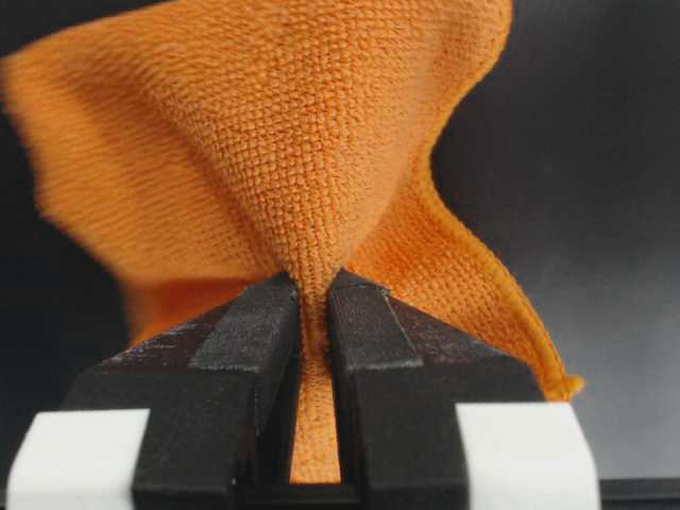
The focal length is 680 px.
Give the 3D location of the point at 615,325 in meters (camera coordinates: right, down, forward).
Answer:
(0.085, 0.022, 0.198)

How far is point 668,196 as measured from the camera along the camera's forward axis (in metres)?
0.188

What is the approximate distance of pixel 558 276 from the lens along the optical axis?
0.643 ft

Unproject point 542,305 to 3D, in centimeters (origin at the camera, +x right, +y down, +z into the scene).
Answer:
(6.3, 1.6, 19.8)

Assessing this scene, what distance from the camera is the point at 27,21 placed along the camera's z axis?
0.174 m

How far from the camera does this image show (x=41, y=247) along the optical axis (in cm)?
19.6

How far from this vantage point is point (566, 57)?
0.586 feet

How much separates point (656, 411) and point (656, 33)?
111 mm

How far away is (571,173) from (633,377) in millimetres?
66

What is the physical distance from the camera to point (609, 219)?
0.191 m

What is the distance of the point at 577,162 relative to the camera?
0.611 feet

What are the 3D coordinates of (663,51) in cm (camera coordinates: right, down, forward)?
(8.9, -5.3, 17.7)

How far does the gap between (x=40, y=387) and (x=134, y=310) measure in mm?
45

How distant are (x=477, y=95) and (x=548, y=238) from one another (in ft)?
0.151

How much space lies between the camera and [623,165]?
186 millimetres

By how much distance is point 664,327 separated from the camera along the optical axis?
197 millimetres

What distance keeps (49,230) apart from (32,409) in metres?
0.061

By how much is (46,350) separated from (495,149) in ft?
0.478
